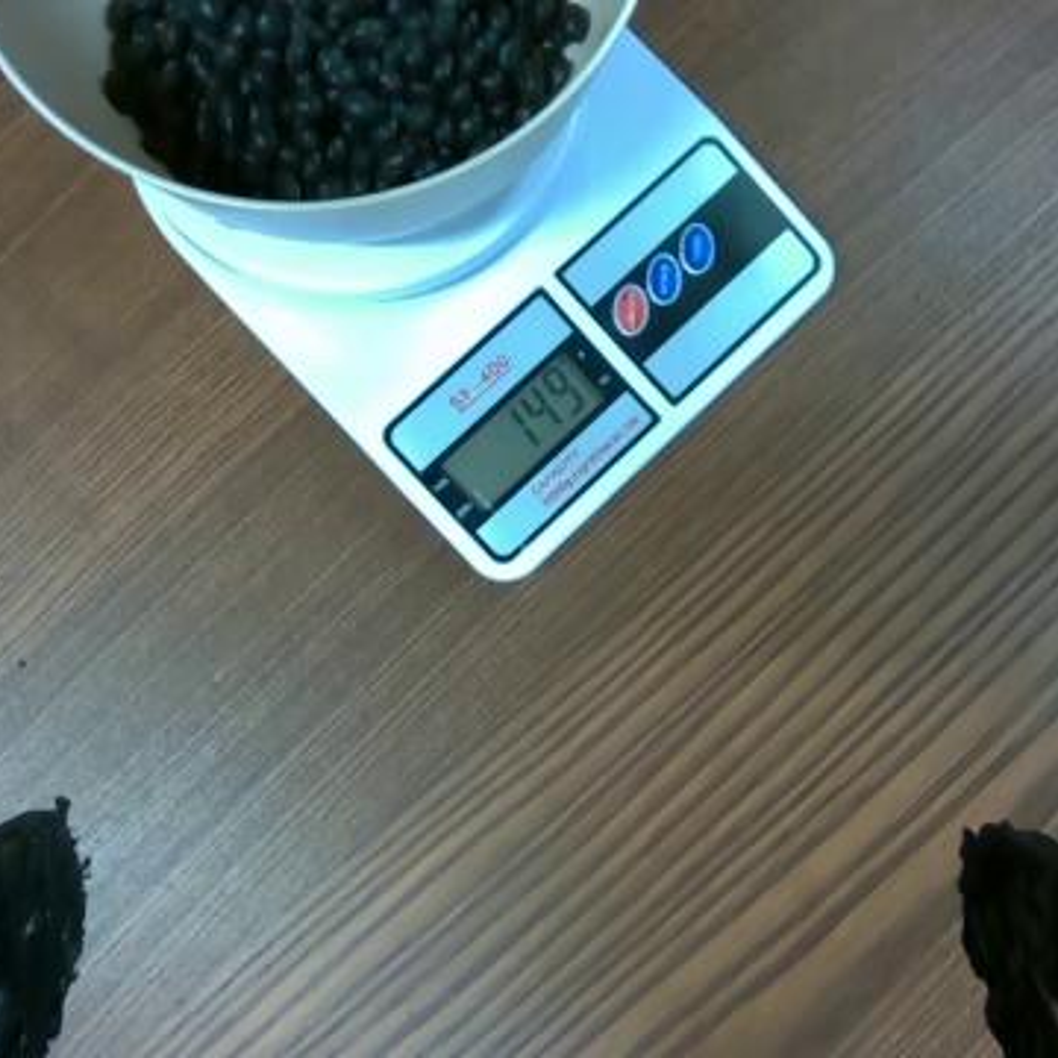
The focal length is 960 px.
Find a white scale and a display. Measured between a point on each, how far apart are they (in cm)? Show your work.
White scale: at (515, 348), depth ~ 29.3 cm
Display: at (553, 401), depth ~ 29.4 cm
Gap in the image plane ~ 2.0 cm
Depth gap = 29.4 - 29.3 = 0.1 cm
Straight-line distance = sqrt(gap in the image plane**2 + depth gap**2) = sqrt(2.0**2 + 0.1**2) = 2.0 cm
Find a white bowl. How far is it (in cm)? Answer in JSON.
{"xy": [57, 54], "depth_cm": 24.0}
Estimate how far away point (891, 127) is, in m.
0.32
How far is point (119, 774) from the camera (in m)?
0.30
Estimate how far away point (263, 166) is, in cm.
25.6
